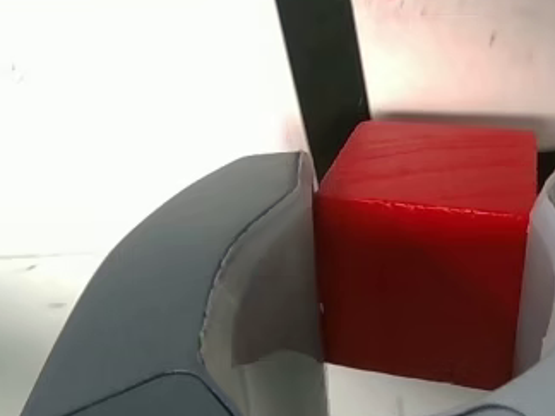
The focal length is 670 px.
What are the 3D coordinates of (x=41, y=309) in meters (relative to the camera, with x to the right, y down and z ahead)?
(-0.082, 0.036, 0.237)

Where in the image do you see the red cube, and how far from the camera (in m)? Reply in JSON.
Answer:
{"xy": [423, 252], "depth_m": 0.119}

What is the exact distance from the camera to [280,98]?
174mm

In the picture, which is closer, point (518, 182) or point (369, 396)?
point (518, 182)

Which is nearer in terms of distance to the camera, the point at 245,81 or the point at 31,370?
the point at 245,81

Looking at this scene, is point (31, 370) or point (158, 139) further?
point (31, 370)

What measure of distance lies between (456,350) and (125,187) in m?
0.114

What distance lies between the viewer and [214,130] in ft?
0.600

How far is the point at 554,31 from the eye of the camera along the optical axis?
149 mm

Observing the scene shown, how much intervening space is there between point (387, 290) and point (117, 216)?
10.8cm

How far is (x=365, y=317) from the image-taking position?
5.08 inches

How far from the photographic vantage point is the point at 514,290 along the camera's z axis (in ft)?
0.379

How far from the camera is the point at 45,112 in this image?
193 mm

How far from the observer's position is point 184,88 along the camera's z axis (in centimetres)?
17.8

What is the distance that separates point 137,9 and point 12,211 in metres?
0.084

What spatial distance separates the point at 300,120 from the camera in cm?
17.5

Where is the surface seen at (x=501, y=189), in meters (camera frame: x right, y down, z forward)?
(0.040, -0.003, 0.119)
